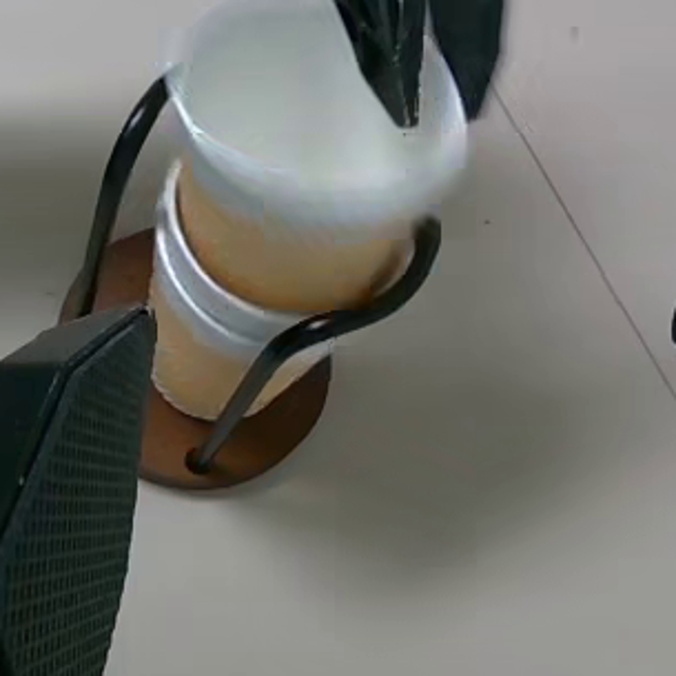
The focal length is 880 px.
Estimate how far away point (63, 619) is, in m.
0.070
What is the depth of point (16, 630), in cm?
6.2
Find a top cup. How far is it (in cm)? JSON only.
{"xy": [302, 193], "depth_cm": 19.0}
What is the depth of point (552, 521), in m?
0.347
